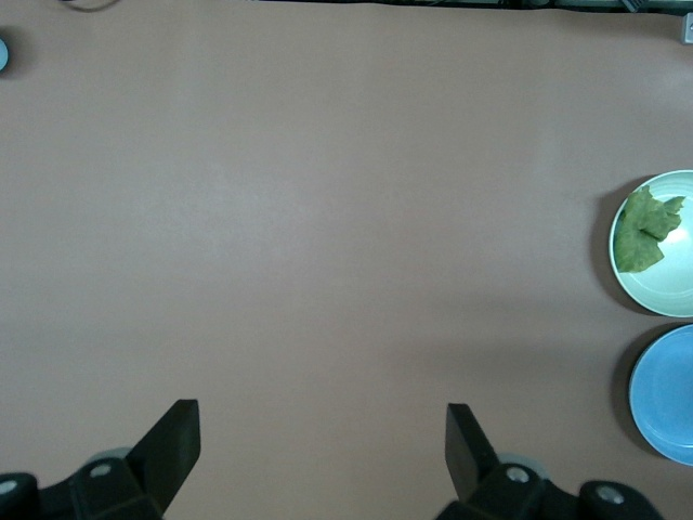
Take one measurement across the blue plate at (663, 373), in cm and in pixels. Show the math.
Real span ≈ 15.9 cm
Edge pixels: (661, 337), (661, 452)
Span in pixels = 452 - 337 = 115 px
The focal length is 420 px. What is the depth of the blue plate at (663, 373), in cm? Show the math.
Distance from the camera = focal length * real span / span in pixels = 420 * 15.9 / 115 = 58.1 cm
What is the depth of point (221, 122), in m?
0.596
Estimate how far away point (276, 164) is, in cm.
59.5
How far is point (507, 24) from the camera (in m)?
0.579
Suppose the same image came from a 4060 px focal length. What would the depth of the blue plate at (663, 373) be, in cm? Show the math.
Distance from the camera = focal length * real span / span in pixels = 4060 * 15.9 / 115 = 561.3 cm
